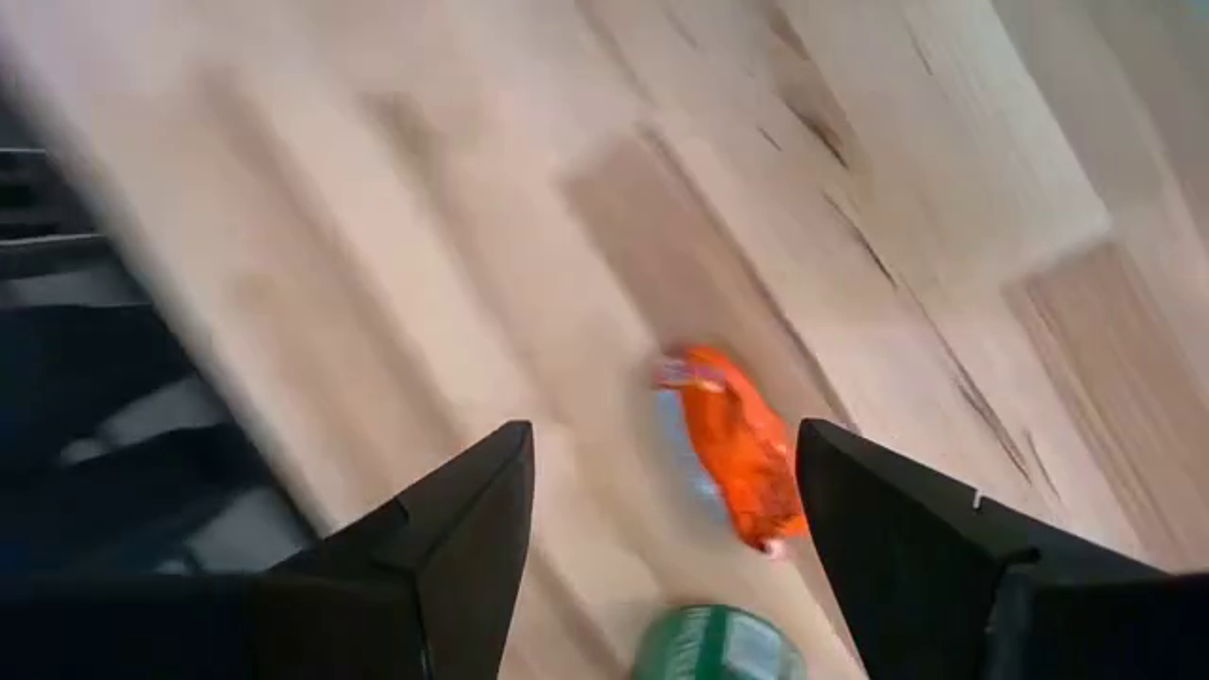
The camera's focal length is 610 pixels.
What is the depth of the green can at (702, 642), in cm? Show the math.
Physical size ~ 5.7 cm
Endpoints: (643, 642), (790, 642)
Apparent size = 790 - 643 = 147 px
Distance from the camera = focal length * physical size / apparent size = 610 * 5.7 / 147 = 23.7 cm
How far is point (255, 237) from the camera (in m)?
0.26
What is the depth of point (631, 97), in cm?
19.8
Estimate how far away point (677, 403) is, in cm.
21.0
